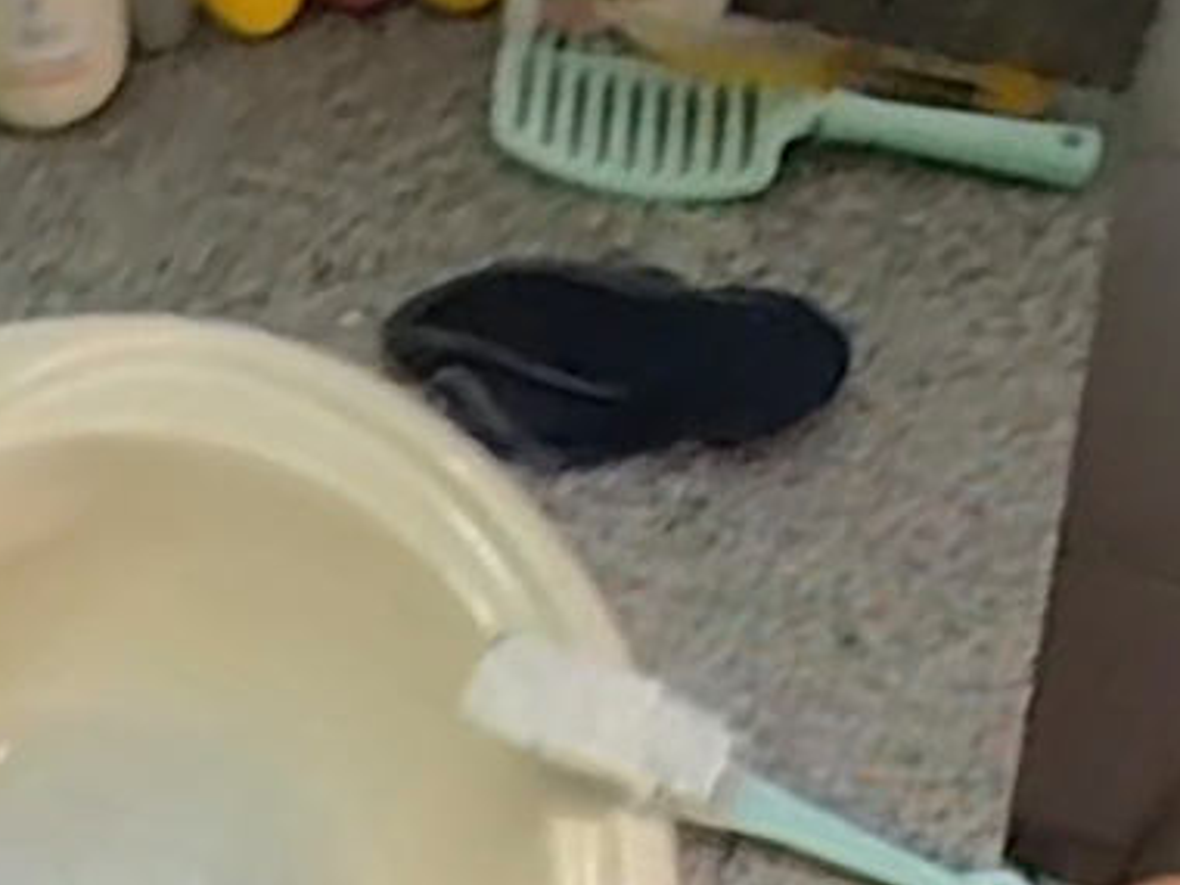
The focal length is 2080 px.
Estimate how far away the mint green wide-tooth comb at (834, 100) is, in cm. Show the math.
Edge pixels: (487, 123), (1101, 123)
Real size ≈ 26.3 cm
Apparent size = 1101 − 487 = 614 px
Depth = focal length × real size / apparent size = 2080 × 26.3 / 614 = 89.1 cm
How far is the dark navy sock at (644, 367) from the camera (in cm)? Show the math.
Edge pixels: (383, 364), (851, 364)
Real size ≈ 18.4 cm
Apparent size = 851 − 383 = 468 px
Depth = focal length × real size / apparent size = 2080 × 18.4 / 468 = 81.8 cm
